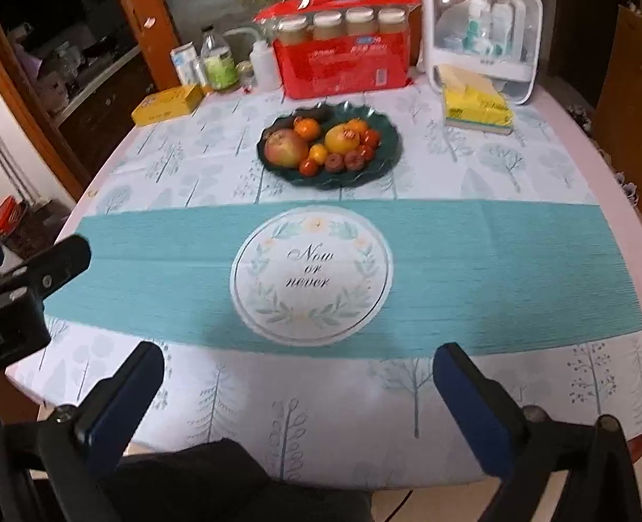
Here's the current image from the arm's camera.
Between point (183, 0) and the large apple at (285, 147), what's the distance? Answer "null" if you can't see it. ~63.2 cm.
Compute the depth of point (52, 77) in camera coordinates. ~95.0 cm.
I'm trying to tell which is farther from the camera, the dark green scalloped plate or point (58, 163). Answer "null" if you can't see it. Point (58, 163).
